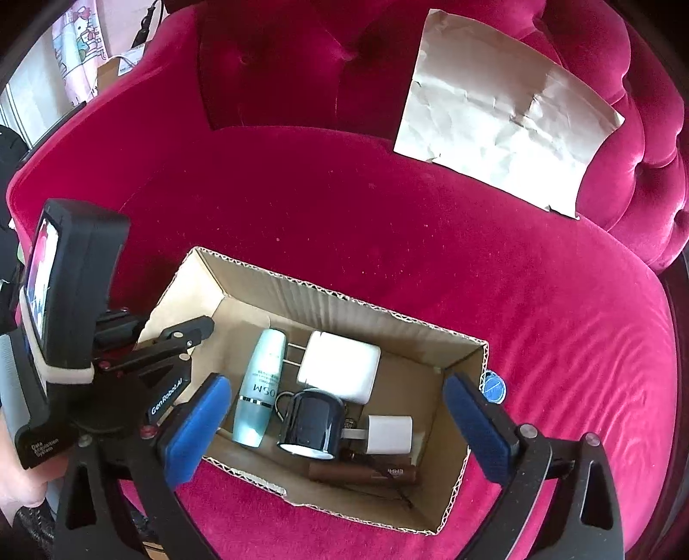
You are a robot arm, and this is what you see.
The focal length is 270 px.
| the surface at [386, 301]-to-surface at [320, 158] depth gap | 8.6 centimeters |
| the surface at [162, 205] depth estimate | 27.7 centimeters |
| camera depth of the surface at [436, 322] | 21.0 centimeters |
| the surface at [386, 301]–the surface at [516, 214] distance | 21.8 centimeters |
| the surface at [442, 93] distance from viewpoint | 25.1 centimeters |
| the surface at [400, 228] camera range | 25.1 centimeters |
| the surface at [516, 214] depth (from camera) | 26.6 centimeters |
